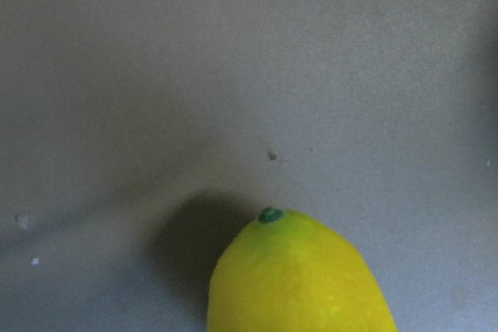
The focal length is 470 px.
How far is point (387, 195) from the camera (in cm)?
20.2
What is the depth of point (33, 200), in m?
0.167
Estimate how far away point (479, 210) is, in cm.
21.5
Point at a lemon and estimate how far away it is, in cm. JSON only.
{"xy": [295, 291], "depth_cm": 13.8}
